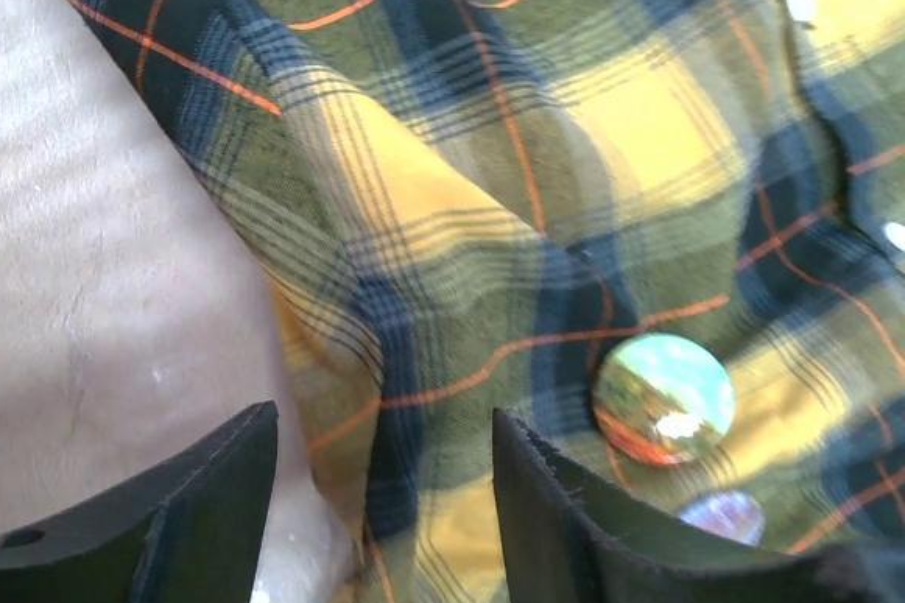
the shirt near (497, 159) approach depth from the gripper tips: 0.08 m.
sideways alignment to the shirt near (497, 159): 0.03 m to the right.
